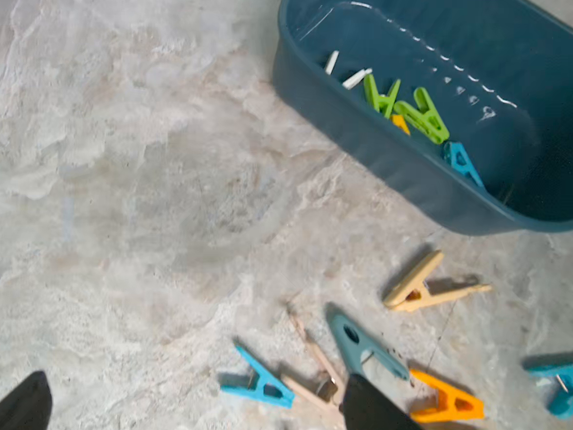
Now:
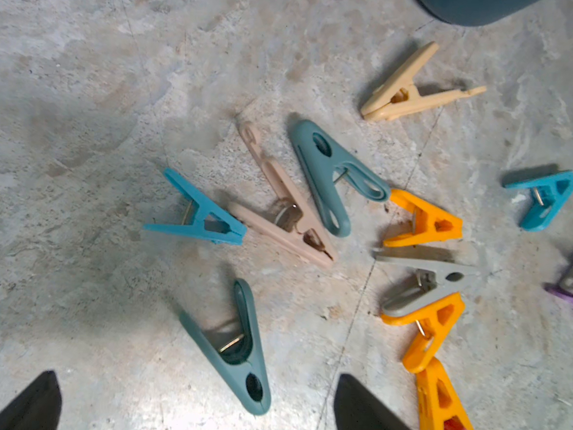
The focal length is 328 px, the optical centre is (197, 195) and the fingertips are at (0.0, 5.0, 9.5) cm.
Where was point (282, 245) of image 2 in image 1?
[323, 411]
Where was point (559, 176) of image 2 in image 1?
out of view
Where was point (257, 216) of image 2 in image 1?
[302, 387]
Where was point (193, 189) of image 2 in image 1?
[255, 361]
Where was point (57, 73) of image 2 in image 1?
[169, 275]
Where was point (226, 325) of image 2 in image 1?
out of view
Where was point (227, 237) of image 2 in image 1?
[280, 402]
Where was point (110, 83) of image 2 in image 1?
[201, 281]
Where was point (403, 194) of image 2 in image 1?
[423, 375]
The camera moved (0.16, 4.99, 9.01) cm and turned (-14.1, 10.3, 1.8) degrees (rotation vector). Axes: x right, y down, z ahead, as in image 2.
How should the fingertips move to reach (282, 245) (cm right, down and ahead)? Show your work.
In image 1: (323, 411)
Lens distortion: small, but non-square pixels can throw off triangulation
Depth ≈ 15.8 cm
Right of the camera = (x − centre x) × depth / focal length = (282 − 197) × 15.8 / 328 = 4.1 cm
Down from the camera = (y − centre y) × depth / focal length = (245 − 195) × 15.8 / 328 = 2.4 cm
Offset = (right, down, depth) − fingertips = (4.1, 2.4, 15.8) − (0.0, 5.0, 9.5) = (4.1, -2.6, 6.3) cm
Would the fingertips close on that exact spot? no
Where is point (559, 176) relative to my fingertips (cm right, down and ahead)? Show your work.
In image 1: out of view, so can't triangulate
Depth ≈ 19.5 cm
Right of the camera ≈ 21.7 cm
Down from the camera ≈ -1.1 cm
Offset = (right, down, depth) − fingertips = (21.7, -1.1, 19.5) − (0.0, 5.0, 9.5) = (21.7, -6.1, 10.0) cm
Would the fingertips close on that exact spot? no
